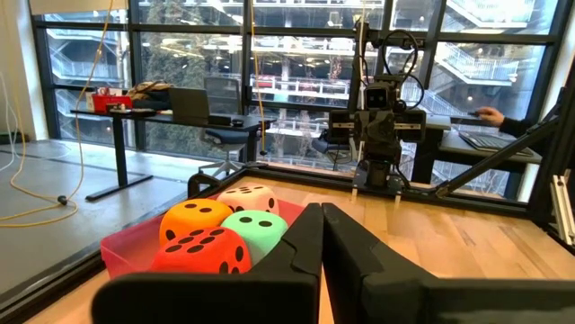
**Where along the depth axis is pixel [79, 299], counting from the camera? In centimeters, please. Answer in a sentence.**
It's about 33 cm away.

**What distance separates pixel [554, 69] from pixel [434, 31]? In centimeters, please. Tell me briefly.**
About 88 cm.

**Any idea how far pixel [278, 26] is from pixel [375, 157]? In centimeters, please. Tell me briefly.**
Around 222 cm, point to point.

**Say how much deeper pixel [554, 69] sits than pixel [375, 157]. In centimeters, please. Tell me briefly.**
Close to 137 cm.

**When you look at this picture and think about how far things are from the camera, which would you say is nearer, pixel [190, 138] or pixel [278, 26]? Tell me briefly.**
Going with pixel [278, 26].

